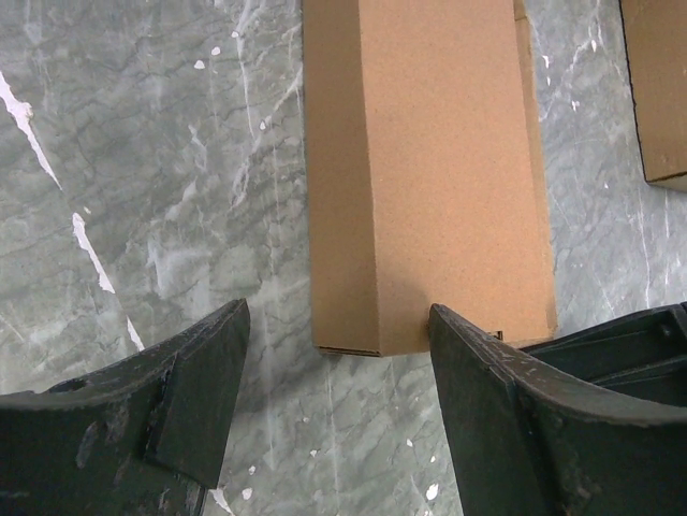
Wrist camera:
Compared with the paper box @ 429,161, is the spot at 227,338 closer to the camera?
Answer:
Yes.
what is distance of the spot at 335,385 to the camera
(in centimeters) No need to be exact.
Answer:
19 cm.
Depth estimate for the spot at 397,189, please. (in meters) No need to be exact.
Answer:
0.16 m.
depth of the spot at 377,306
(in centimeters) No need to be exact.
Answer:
14 cm.
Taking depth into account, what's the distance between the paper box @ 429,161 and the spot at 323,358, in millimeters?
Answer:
96 mm.
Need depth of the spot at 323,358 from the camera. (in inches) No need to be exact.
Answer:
7 in.
